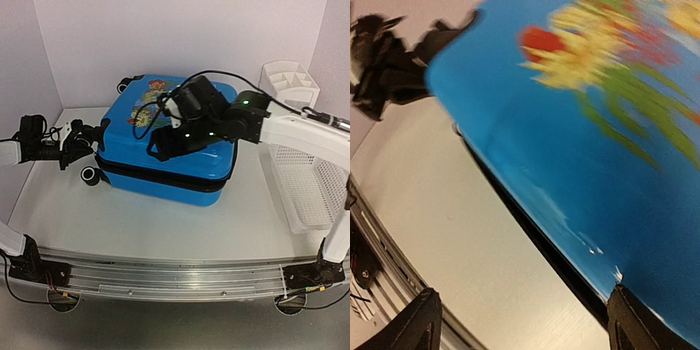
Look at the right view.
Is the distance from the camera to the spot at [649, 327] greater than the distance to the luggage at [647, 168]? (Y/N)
N

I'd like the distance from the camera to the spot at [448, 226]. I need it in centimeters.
38.6

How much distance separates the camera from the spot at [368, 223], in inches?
17.3

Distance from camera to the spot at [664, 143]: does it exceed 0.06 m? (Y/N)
Y

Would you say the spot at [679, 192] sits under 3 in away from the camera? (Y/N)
N

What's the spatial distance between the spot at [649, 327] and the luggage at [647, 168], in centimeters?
7.7

